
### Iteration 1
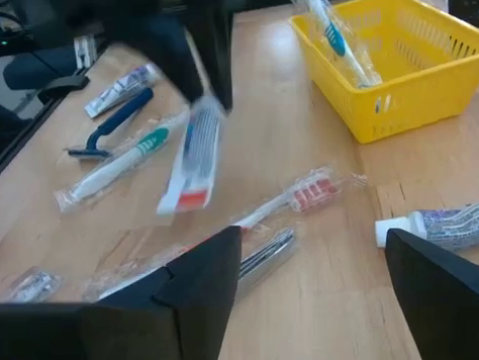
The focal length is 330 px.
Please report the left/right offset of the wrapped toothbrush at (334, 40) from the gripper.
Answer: Right 2.8 cm

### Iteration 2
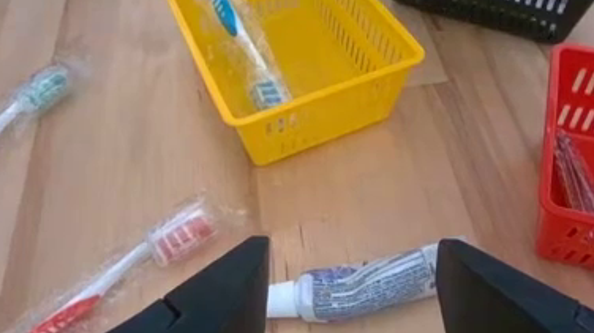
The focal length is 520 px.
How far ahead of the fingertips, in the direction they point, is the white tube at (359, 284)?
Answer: Approx. 11.0 cm

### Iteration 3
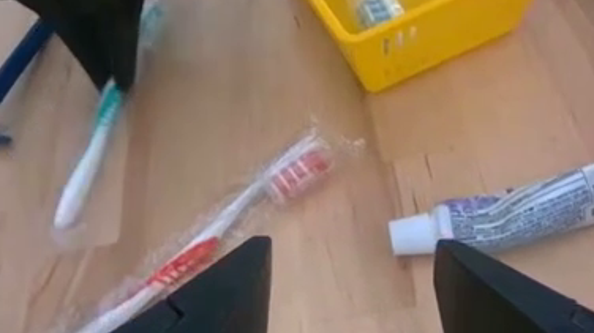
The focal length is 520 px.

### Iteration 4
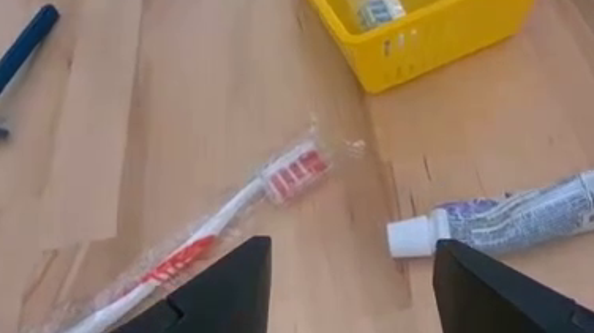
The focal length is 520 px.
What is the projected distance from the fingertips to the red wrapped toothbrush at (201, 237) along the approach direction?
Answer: Approx. 12.6 cm
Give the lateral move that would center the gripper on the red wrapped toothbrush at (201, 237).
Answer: Left 6.6 cm

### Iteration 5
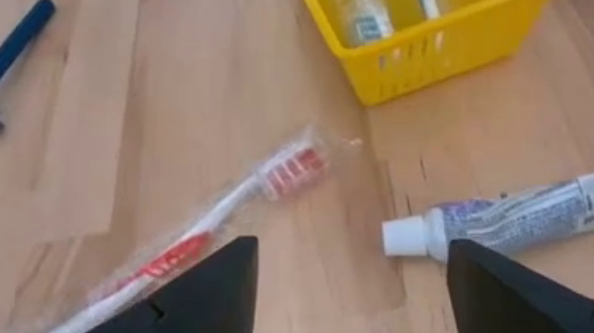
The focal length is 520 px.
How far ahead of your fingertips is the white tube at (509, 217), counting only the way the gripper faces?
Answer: Approx. 9.2 cm
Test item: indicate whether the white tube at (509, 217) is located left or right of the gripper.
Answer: Right

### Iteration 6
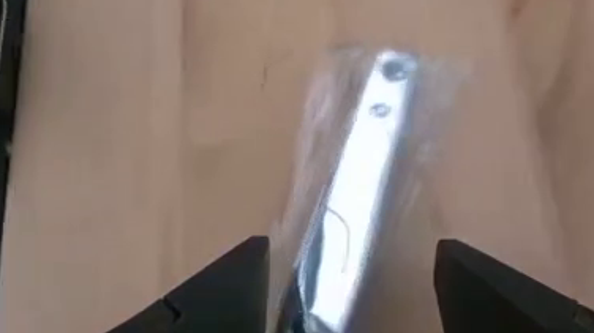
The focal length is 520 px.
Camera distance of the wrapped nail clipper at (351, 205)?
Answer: Approx. 12.3 cm
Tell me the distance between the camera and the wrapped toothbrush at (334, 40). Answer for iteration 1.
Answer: Approx. 28.2 cm
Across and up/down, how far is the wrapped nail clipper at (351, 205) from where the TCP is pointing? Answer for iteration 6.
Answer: Left 0.2 cm / up 0.4 cm
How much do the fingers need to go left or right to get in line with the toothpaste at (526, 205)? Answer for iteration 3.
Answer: Right 7.4 cm
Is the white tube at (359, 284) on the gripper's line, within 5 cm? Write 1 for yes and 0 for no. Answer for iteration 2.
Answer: 0
